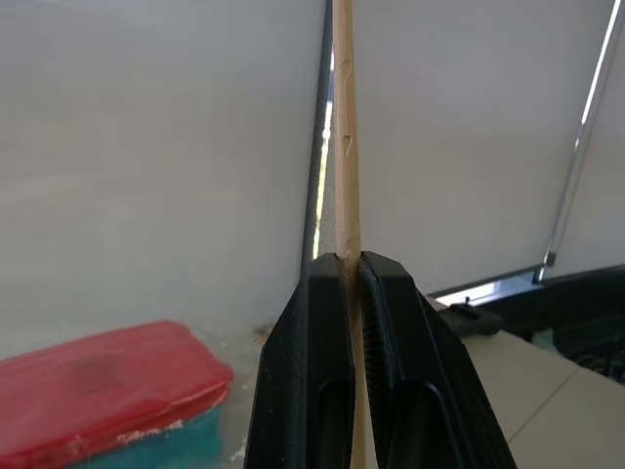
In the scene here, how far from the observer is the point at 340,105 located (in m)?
0.100

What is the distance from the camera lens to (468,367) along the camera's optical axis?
63 millimetres

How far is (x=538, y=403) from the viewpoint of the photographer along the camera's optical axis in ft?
1.737

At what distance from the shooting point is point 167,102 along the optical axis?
0.549 meters

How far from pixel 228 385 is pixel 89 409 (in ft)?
0.412

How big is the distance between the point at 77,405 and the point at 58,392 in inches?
1.21

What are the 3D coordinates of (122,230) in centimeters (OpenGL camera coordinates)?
(-26.9, 1.0, -55.6)

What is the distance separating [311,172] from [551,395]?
1.736ft

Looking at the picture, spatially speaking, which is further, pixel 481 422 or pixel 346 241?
pixel 346 241

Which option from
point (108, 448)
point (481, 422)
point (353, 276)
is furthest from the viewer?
point (108, 448)

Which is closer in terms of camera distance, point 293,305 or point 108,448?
point 293,305

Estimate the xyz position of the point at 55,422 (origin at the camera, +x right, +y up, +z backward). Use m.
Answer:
(-0.209, -0.153, -0.315)

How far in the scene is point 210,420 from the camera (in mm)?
379

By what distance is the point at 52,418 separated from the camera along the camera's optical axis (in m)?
0.320

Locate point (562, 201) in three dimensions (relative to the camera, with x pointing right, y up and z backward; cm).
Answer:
(82.0, 11.5, -123.0)

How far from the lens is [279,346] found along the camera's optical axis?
6.8 centimetres

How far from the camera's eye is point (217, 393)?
385mm

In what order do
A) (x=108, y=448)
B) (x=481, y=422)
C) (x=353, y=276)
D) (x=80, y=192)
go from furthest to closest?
(x=80, y=192) → (x=108, y=448) → (x=353, y=276) → (x=481, y=422)

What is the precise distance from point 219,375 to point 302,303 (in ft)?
1.199

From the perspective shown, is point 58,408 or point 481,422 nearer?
point 481,422

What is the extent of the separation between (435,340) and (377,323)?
1.0cm

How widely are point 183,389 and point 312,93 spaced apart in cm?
53.2

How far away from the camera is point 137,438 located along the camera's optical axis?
0.333 m
